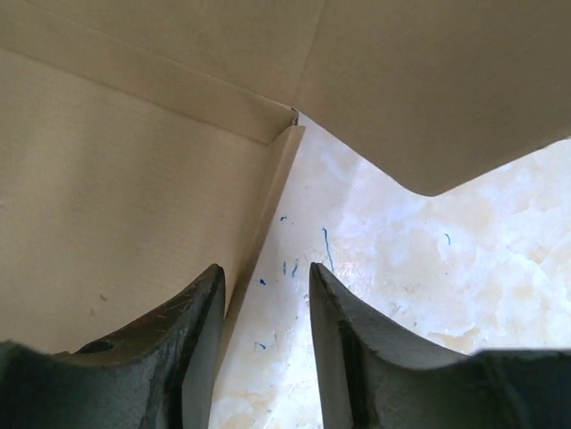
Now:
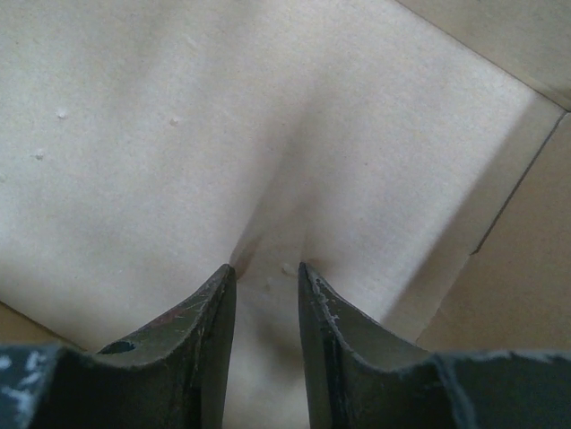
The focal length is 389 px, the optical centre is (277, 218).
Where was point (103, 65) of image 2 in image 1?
out of view
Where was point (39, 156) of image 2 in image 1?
out of view
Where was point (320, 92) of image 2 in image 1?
[54, 173]
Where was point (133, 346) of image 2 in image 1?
on the gripper
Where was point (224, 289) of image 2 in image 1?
on the gripper
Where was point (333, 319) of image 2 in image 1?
on the gripper
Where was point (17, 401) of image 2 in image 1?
on the gripper
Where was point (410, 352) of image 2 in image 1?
on the gripper
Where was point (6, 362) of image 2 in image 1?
on the gripper
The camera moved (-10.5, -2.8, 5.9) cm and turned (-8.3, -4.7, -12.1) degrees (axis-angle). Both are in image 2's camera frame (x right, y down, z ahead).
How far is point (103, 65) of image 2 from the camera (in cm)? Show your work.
Match in image 1: out of view, so can't triangulate
Estimated depth ≈ 14.4 cm
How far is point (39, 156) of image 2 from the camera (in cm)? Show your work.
Match in image 1: out of view, so can't triangulate
Estimated depth ≈ 15.1 cm
